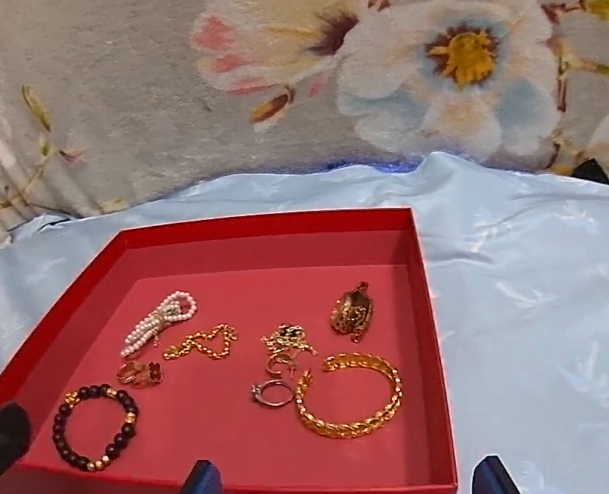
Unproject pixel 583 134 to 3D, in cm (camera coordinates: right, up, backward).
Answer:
(28.9, 13.7, -42.2)

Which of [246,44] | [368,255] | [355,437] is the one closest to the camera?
[355,437]

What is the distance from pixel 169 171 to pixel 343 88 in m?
0.22

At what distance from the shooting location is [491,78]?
1.342 ft

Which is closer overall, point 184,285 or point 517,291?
point 517,291

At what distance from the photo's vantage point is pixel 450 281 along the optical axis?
12.72 inches

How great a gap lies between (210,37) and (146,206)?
0.657 feet

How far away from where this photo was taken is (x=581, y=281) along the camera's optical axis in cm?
29.5

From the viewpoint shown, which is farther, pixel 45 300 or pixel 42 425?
pixel 45 300

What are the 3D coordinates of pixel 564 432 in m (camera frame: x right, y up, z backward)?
(0.133, -0.090, -0.195)

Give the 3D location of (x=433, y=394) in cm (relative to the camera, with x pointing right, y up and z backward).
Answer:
(5.8, -6.6, -19.5)

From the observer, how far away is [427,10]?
1.241 ft

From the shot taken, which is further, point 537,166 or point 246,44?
point 537,166

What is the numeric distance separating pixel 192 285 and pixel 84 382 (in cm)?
12.1

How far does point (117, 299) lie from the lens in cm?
35.4

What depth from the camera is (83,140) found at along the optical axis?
50.5 cm

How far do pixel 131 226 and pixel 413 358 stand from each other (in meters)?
0.34

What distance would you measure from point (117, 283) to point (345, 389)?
217 millimetres

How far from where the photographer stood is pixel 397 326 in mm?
287

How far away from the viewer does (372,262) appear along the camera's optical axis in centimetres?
35.8

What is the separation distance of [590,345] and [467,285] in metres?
0.10

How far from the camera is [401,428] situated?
214 mm

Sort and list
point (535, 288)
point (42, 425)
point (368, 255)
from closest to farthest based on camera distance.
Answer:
point (42, 425)
point (535, 288)
point (368, 255)
